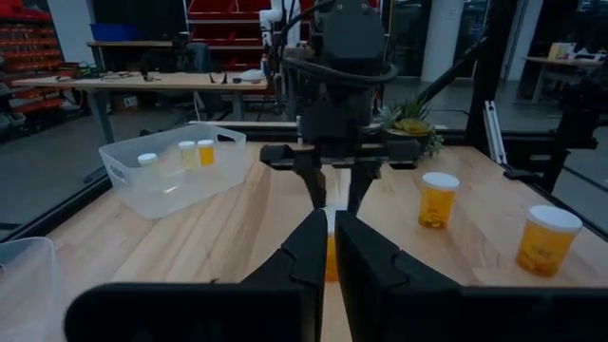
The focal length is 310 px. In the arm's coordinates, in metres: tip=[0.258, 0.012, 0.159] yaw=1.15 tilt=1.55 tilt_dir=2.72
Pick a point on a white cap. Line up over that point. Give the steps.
White cap: at (549, 217)
Spot straight below the gripper: below the image
Gap right in the image ≈ 0.248 m
Gap up in the image ≈ 0.192 m
Image right, in the arm's axes = (cos(yaw), sin(yaw)) = (cos(1.15), sin(1.15)) = (0.408, 0.913)
Image up, in the arm's axes = (-sin(yaw), cos(yaw)) = (-0.913, 0.408)
Move = gap right * image right + gap up * image up = 0.248 * (0.408, 0.913) + 0.192 * (-0.913, 0.408) = (-0.074, 0.305) m
Target = tip + move = (0.258, 0.012) + (-0.074, 0.305) = (0.184, 0.317) m
Distance to move = sqrt((-0.074)^2 + 0.305^2) = 0.314 m
Lined up before moving (within 0.02 m)? 0.314 >= 0.02, so no
